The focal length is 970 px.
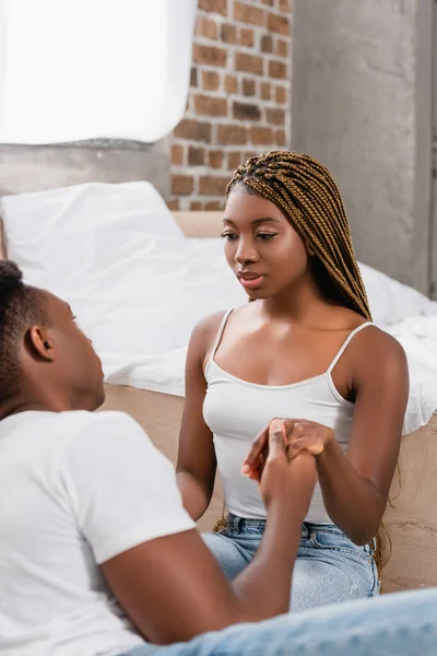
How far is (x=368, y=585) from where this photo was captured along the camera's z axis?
1.30m

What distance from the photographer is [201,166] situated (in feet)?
11.0

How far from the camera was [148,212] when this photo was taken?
8.64 ft

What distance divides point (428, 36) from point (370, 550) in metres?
2.82

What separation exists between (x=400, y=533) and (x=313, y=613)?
94cm

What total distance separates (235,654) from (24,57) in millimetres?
2180

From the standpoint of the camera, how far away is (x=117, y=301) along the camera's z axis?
7.61 ft

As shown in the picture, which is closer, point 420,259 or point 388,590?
point 388,590

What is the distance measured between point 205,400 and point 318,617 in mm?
706

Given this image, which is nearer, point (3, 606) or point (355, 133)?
point (3, 606)

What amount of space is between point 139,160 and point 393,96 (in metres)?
1.30

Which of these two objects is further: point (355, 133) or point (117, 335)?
point (355, 133)

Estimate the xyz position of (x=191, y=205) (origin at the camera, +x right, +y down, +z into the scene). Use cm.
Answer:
(-9, -42, 332)

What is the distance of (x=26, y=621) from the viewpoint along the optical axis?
85 centimetres

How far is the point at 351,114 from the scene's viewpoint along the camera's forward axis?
13.0ft

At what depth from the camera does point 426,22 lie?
3738mm

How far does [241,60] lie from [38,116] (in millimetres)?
1085

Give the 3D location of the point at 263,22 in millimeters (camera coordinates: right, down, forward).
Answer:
(170, -1148, 3650)

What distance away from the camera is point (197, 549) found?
84cm

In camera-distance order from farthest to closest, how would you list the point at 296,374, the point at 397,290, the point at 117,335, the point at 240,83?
the point at 240,83 > the point at 397,290 > the point at 117,335 > the point at 296,374

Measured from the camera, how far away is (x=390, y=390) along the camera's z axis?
129 centimetres

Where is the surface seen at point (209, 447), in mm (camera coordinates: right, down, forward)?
(-14, 185, 1498)

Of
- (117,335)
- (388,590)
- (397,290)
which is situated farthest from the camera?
(397,290)
